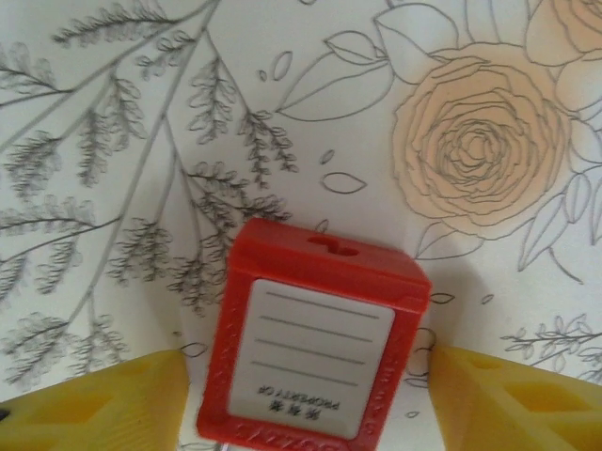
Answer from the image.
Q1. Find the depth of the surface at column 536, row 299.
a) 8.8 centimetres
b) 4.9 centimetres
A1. a)

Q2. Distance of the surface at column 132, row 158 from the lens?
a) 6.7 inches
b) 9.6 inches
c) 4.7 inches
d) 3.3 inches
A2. d)

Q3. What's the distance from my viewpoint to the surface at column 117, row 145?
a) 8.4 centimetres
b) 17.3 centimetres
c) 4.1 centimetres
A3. a)

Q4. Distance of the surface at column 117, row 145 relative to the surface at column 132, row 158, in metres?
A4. 0.004 metres

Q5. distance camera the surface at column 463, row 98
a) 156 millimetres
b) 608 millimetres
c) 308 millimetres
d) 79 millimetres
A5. d)

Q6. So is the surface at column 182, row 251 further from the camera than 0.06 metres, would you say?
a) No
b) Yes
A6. b)

